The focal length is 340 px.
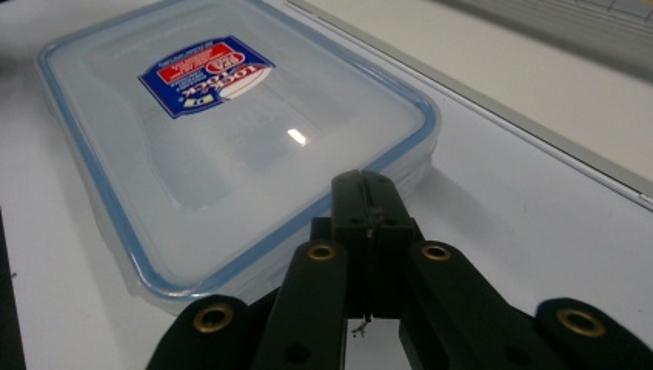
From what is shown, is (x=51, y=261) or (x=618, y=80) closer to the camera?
(x=51, y=261)

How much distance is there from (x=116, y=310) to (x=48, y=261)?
0.178ft

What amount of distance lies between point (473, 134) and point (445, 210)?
0.064 m

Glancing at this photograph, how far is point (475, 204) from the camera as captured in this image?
0.181 m

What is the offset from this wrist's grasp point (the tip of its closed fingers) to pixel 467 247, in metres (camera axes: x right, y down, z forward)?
(0.061, 0.025, 0.053)

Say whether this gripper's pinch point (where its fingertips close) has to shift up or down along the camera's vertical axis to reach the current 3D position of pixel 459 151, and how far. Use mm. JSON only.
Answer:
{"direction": "up", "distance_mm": 27}

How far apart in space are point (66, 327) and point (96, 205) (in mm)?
70

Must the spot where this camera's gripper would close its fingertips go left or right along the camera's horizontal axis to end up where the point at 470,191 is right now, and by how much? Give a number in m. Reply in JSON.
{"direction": "right", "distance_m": 0.072}

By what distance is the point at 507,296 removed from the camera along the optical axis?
150mm

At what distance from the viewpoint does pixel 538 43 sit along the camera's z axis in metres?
0.247

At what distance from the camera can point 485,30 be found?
0.864 ft

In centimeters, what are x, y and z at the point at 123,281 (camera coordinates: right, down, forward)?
(-10.0, 4.8, 16.5)

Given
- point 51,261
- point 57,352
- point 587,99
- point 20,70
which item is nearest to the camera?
point 57,352

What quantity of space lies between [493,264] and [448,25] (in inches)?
7.98

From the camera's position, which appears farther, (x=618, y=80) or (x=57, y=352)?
(x=618, y=80)

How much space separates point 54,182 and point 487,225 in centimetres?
25.8

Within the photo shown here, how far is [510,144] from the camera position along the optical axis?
0.674ft

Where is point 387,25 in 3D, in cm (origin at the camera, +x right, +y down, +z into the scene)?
(5.1, -13.3, 27.9)

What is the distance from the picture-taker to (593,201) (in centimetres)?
17.7

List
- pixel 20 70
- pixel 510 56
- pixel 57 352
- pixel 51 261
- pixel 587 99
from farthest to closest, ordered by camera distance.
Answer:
1. pixel 20 70
2. pixel 510 56
3. pixel 587 99
4. pixel 51 261
5. pixel 57 352

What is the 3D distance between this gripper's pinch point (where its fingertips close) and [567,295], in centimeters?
11.4

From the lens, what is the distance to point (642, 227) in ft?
0.545

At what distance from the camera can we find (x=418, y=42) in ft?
0.850

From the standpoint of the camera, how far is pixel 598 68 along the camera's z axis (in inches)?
8.82

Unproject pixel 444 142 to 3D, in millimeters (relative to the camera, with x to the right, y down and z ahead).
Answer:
(74, -26, 210)

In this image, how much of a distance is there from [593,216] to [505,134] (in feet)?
0.218

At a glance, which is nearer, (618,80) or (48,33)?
(618,80)
